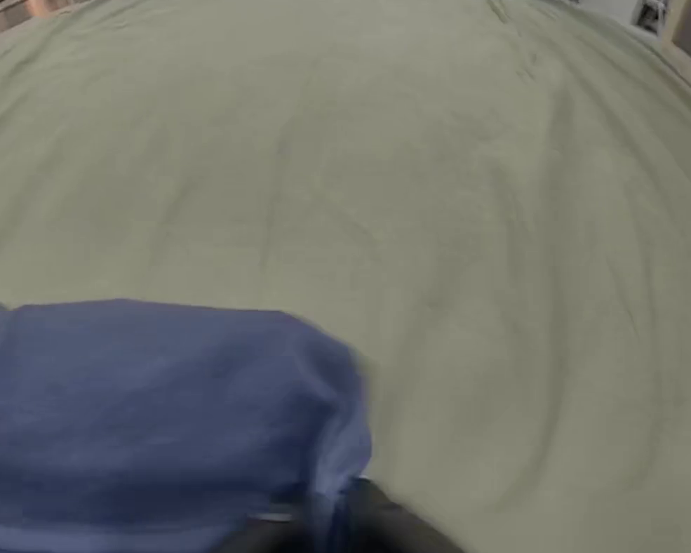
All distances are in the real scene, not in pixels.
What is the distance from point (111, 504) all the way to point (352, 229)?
0.127 m

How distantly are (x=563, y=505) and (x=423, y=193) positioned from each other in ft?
0.427

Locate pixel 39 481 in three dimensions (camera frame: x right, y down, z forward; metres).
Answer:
(-0.097, 0.062, 0.090)

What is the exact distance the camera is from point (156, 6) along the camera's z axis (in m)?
0.361

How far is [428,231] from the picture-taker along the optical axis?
0.504ft

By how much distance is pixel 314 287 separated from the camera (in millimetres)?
136

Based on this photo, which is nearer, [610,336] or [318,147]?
[610,336]

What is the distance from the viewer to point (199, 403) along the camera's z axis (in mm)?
105

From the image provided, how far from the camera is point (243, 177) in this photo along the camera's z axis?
16.9cm

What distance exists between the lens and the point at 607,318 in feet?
0.437

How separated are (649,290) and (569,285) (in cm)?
4.6

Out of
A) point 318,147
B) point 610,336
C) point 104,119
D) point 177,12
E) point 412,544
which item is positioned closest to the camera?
point 412,544

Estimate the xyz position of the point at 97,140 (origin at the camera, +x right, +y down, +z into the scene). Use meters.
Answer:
(-0.140, -0.080, 0.191)

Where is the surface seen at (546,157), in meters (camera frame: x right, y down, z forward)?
(0.106, -0.065, 0.191)

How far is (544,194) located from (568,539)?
0.478 feet

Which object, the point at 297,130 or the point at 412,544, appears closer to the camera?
the point at 412,544

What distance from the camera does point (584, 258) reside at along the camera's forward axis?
0.150m

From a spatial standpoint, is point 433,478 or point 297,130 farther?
point 297,130

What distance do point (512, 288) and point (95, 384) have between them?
5.81 inches

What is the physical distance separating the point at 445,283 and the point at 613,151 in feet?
0.541

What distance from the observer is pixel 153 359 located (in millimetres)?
111

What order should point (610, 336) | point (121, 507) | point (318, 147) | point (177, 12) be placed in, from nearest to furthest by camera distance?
point (121, 507) → point (610, 336) → point (318, 147) → point (177, 12)

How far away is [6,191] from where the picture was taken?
16.8 cm
